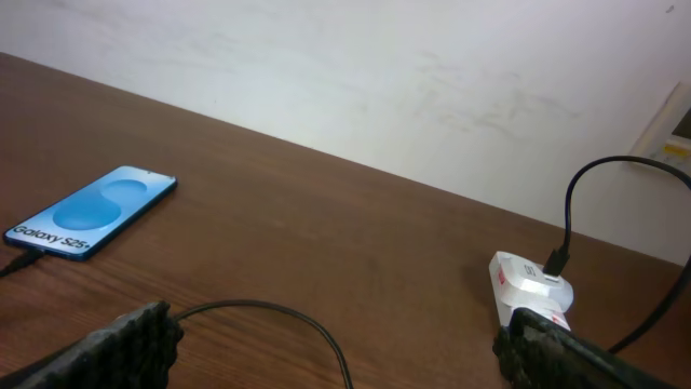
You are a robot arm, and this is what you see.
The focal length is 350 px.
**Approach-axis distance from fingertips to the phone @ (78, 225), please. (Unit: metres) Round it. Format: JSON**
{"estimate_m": 0.21}

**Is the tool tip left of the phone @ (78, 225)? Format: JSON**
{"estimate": false}

